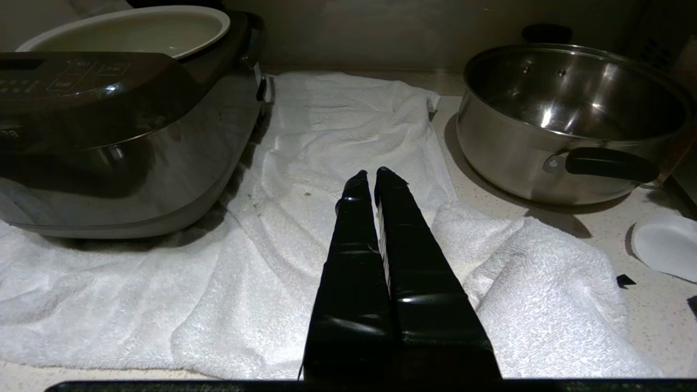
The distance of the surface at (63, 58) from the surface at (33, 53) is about 3 centimetres.
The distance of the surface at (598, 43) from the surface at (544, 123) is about 20 centimetres.
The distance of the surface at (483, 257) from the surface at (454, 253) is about 3 centimetres.
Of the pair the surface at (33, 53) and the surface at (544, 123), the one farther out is the surface at (544, 123).
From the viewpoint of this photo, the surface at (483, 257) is 33 centimetres away.
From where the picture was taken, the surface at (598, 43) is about 57 centimetres away.
